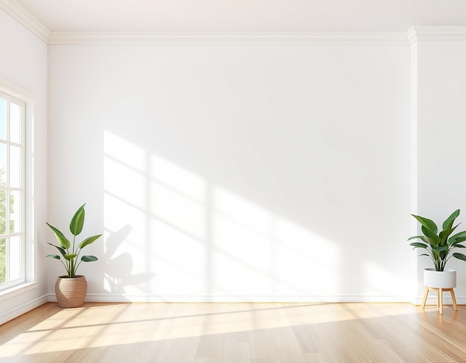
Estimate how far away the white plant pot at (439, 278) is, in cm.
450.0
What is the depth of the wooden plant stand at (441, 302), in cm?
456.2
